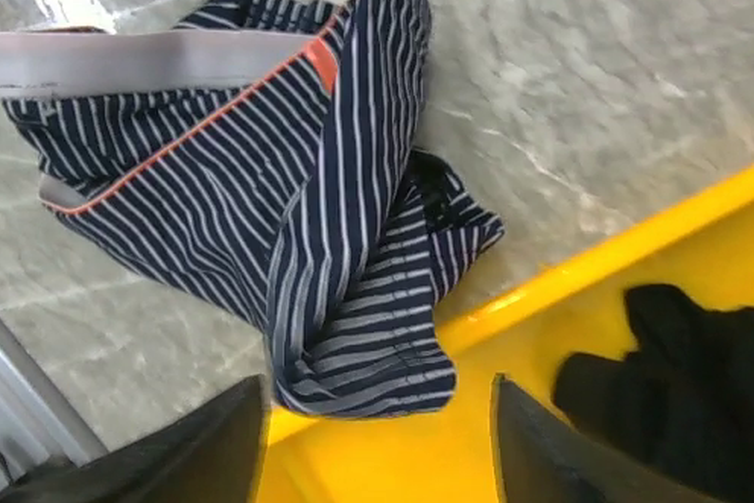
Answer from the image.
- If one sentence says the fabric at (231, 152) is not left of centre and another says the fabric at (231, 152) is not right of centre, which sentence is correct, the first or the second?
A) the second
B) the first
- A) the second
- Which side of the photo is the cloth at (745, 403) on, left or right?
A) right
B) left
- A) right
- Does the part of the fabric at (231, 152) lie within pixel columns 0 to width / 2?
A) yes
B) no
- A) yes
